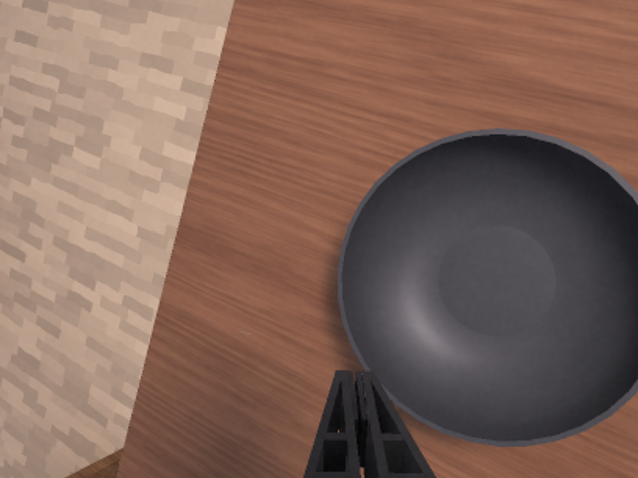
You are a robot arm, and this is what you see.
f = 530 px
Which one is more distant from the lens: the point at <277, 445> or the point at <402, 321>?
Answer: the point at <277, 445>
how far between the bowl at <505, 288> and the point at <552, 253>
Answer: 0.034m
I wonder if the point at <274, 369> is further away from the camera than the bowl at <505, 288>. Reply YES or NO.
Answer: YES
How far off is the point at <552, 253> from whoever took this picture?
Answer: 0.314m
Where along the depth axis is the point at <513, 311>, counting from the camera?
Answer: 0.324m
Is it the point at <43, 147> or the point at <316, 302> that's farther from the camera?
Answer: the point at <43, 147>
